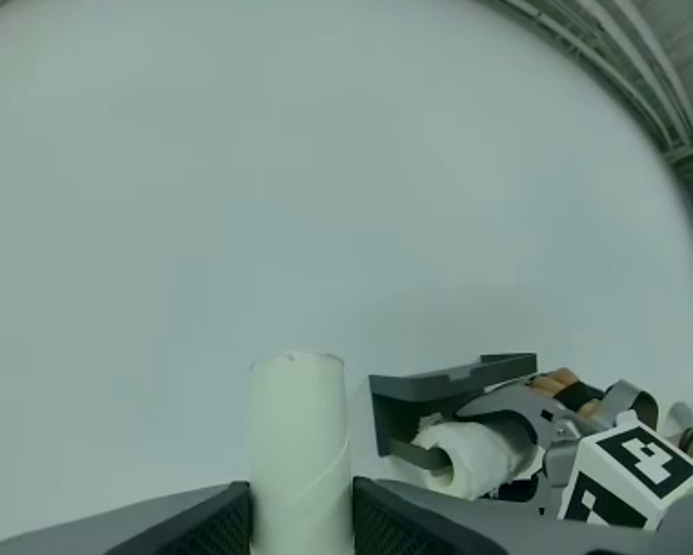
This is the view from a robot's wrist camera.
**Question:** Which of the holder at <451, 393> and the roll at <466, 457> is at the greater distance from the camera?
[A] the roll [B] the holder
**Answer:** B

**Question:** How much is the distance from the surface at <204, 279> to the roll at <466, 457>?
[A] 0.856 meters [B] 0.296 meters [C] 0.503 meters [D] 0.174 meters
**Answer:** B

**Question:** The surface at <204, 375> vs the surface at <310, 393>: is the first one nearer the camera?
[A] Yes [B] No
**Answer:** B

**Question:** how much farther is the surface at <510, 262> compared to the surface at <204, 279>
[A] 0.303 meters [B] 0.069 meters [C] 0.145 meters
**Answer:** C

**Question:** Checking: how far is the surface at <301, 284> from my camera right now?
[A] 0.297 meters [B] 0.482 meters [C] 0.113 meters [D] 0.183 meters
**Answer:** A

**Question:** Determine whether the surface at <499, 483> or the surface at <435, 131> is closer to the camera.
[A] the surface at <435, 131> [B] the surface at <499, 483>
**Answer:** B

